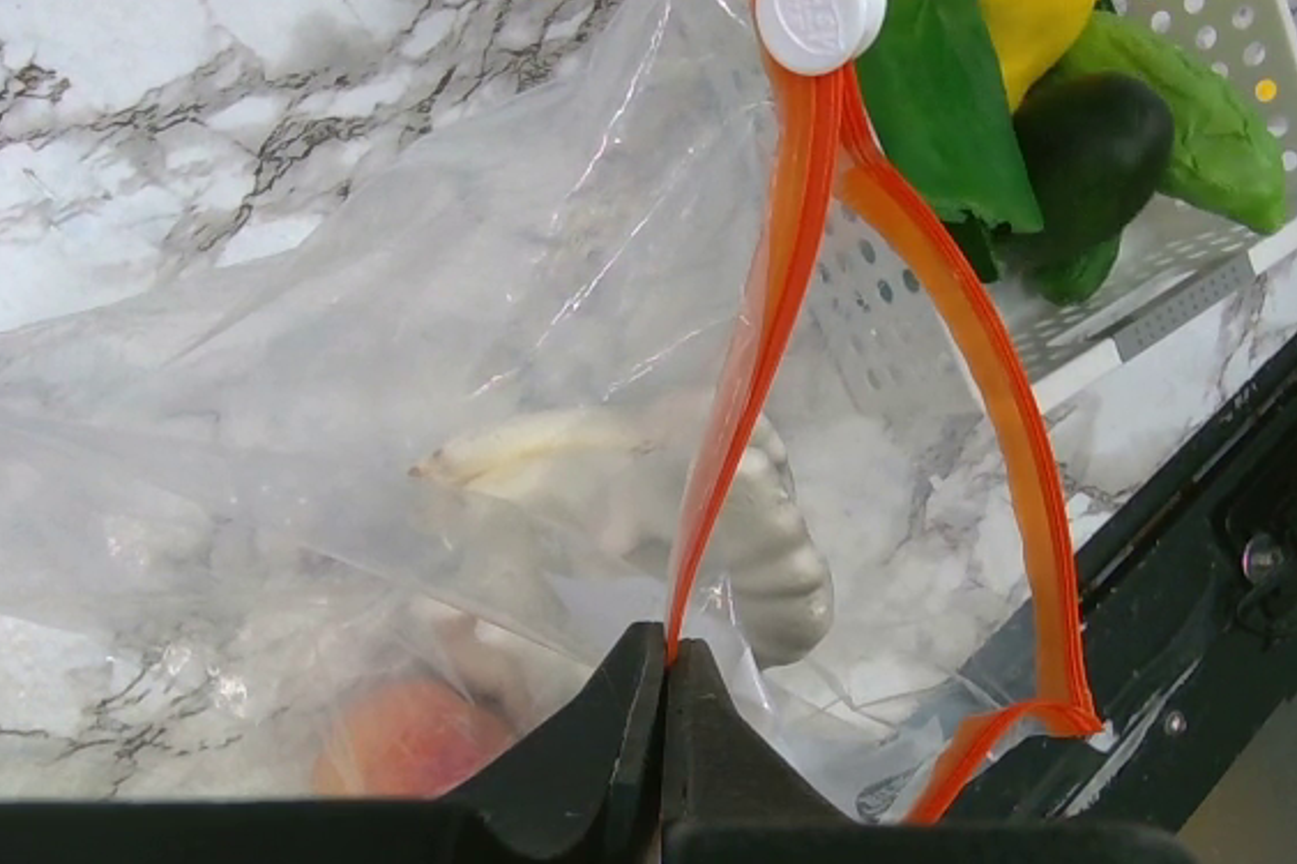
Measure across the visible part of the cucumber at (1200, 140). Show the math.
Physical span: about 10.3 cm
Opposite edges: (1088, 29), (1282, 222)
Span in the image = sqrt((1282 - 1088)^2 + (222 - 29)^2) = 274 px
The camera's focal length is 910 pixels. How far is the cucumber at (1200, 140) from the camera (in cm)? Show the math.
Distance from the camera = focal length * physical span / span in the image = 910 * 10.3 / 274 = 34.2 cm
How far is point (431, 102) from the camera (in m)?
0.30
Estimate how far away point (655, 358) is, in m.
0.33
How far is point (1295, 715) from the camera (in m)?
0.48
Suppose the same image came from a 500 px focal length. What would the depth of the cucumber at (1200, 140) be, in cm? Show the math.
Distance from the camera = focal length * physical span / span in the image = 500 * 10.3 / 274 = 18.8 cm
